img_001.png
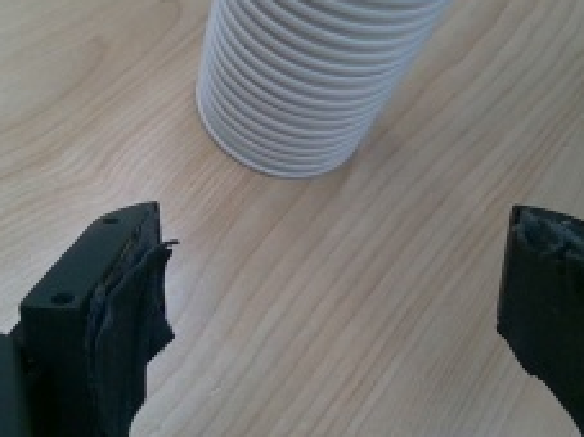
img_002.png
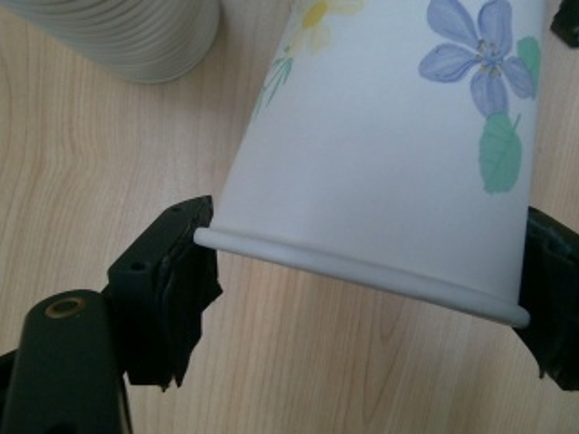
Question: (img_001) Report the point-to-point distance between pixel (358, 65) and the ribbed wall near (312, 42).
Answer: ~0.017 meters

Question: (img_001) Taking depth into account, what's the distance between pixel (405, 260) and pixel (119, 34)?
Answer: ~0.150 meters

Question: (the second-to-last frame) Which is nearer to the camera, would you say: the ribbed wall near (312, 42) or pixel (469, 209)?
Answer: The ribbed wall near (312, 42)

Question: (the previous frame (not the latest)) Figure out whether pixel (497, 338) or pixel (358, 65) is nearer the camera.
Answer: Pixel (358, 65)

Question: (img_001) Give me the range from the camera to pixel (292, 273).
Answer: ~0.201 meters

